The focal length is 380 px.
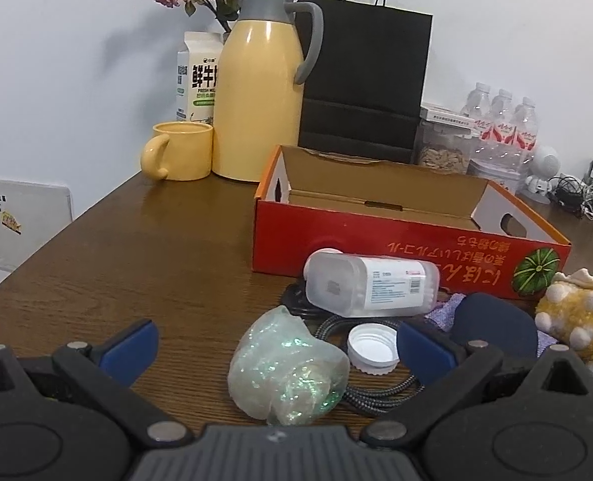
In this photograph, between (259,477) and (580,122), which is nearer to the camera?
(259,477)

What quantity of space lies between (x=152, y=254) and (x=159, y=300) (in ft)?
0.248

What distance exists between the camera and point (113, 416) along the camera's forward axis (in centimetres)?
6.2

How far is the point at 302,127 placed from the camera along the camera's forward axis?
670 mm

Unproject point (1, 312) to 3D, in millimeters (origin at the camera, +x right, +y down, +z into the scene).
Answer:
(-236, 61, 229)

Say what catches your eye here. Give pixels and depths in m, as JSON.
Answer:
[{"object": "iridescent crumpled bag", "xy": [288, 374], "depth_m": 0.167}, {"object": "yellow thermos", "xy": [260, 95], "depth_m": 0.509}, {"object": "navy case", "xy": [494, 331], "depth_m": 0.226}]

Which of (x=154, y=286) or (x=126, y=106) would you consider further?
(x=126, y=106)

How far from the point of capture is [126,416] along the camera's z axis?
62 mm

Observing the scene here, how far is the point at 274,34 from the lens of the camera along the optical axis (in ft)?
1.587

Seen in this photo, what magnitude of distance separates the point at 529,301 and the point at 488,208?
0.635ft

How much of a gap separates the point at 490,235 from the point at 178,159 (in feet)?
1.398

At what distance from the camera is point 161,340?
0.246 metres

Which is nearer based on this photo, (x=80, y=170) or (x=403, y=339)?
(x=403, y=339)

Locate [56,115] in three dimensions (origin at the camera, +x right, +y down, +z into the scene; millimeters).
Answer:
(-611, -318, 778)

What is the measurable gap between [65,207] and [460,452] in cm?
106.5

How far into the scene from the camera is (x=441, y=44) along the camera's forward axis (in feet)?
2.230

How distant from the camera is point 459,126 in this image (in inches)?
23.98

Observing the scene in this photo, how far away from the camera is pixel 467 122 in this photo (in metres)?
0.605
